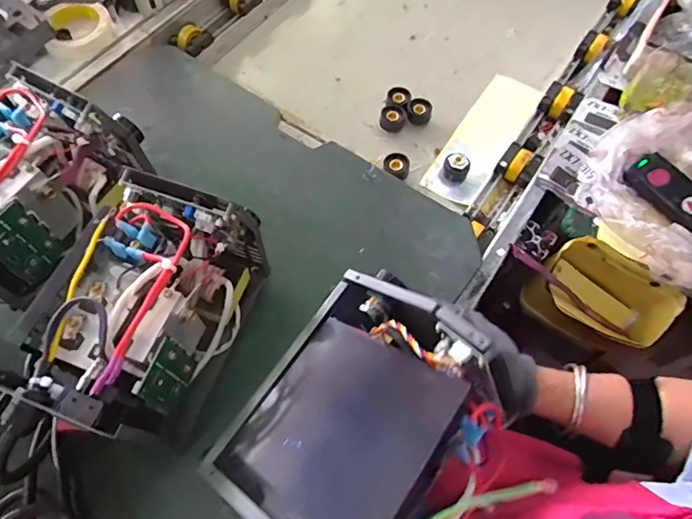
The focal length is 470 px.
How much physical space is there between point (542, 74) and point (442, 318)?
0.697 meters

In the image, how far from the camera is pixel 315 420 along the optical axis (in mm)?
348

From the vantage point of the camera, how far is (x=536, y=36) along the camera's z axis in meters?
0.880

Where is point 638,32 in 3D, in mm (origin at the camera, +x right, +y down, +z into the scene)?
(444, -344, 725)

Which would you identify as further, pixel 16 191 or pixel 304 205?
pixel 304 205

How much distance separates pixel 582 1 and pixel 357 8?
413mm

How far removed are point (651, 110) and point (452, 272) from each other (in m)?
0.352

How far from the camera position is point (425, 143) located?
74.2cm

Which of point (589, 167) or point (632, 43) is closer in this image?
point (589, 167)

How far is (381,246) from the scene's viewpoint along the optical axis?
0.563 meters

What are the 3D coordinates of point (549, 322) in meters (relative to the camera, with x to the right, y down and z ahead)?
(0.285, 0.088, 0.666)

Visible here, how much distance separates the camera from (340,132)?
2.471 ft

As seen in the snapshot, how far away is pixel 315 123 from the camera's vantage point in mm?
758

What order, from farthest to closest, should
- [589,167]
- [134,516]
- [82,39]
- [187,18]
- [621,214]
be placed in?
[187,18]
[82,39]
[589,167]
[621,214]
[134,516]

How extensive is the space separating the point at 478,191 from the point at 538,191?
11.5 cm

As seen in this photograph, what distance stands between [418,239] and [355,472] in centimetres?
30.6

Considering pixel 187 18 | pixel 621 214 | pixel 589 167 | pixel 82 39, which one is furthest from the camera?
pixel 187 18

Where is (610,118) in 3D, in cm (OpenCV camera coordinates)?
(36.9, -19.6, 66.5)

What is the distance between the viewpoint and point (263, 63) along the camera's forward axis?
80.7cm

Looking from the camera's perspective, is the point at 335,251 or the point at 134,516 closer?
the point at 134,516

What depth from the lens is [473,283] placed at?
21.46 inches

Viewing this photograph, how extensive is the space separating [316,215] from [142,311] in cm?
26.5

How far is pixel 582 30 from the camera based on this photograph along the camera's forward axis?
85.6cm
